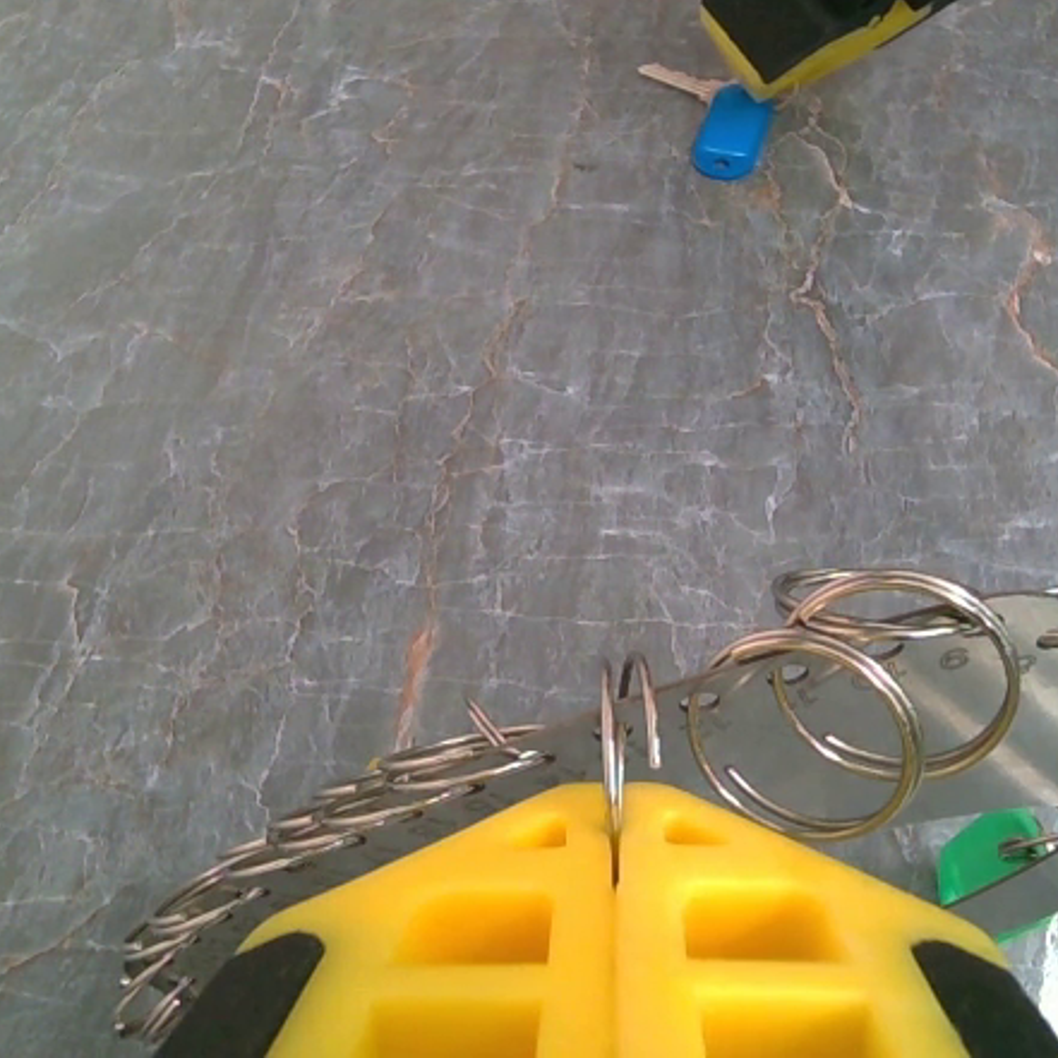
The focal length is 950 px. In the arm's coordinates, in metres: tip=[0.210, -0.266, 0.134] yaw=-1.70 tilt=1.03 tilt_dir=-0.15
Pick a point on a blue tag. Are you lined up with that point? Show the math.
Blue tag: at (735, 133)
Going straight down, the gripper lands at: (606, 971)
Error right in the image ≈ 0.045 m
Error up in the image ≈ 0.254 m
Image right, in the arm's axes = (cos(yaw), sin(yaw)) = (cos(-1.70), sin(-1.70)) = (-0.129, -0.992)
Image up, in the arm's axes = (-sin(yaw), cos(yaw)) = (0.992, -0.129)
Move = error right * image right + error up * image up = 0.045 * (-0.129, -0.992) + 0.254 * (0.992, -0.129) = (0.246, -0.077) m
Target = tip + move = (0.210, -0.266) + (0.246, -0.077) = (0.456, -0.343) m
Distance to move = sqrt(0.246^2 + (-0.077)^2) = 0.258 m
Lined up (within 0.02 m)? 0.258 >= 0.02, so no
